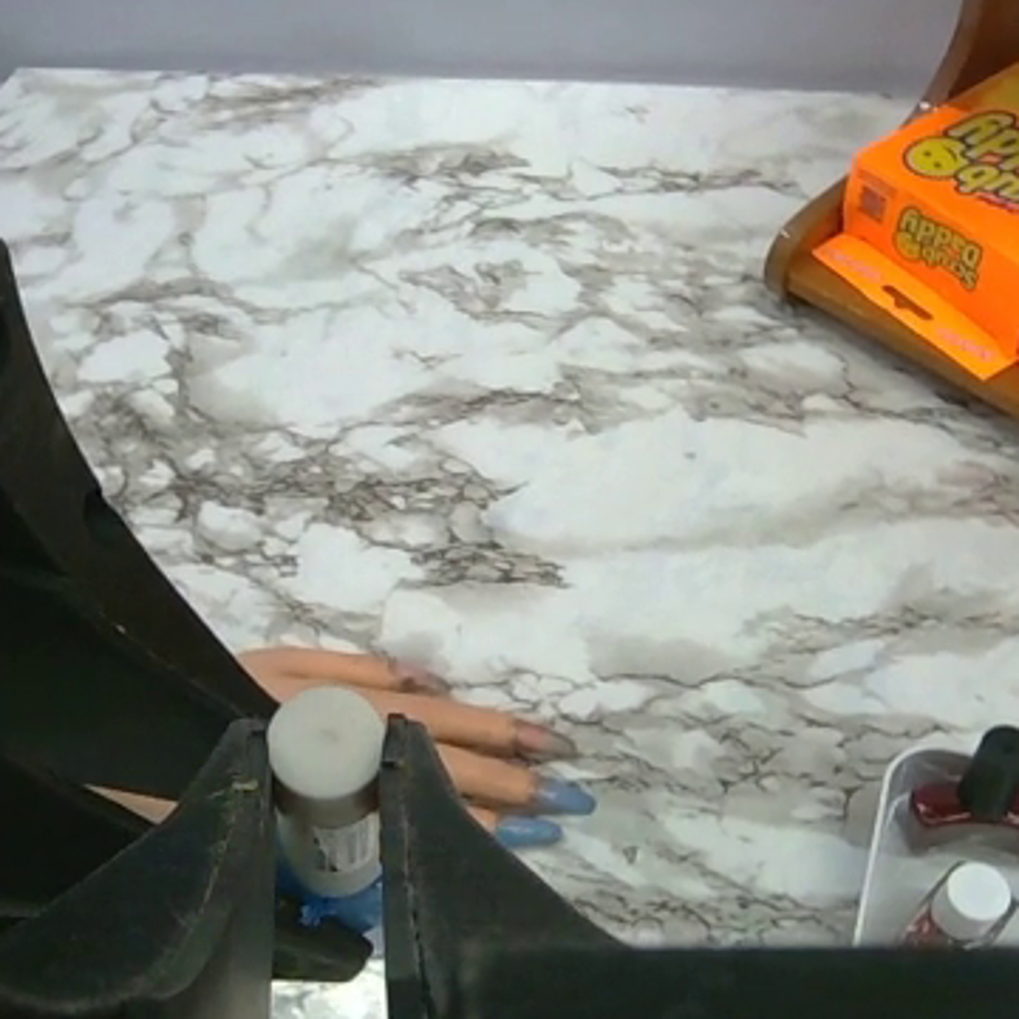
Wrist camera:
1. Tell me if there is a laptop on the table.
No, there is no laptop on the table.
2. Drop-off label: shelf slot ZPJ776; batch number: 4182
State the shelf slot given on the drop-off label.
Shelf slot ZPJ776
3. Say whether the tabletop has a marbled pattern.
Yes, the tabletop has a marbled pattern.
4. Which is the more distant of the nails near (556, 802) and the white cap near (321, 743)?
The nails
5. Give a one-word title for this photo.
Manicure
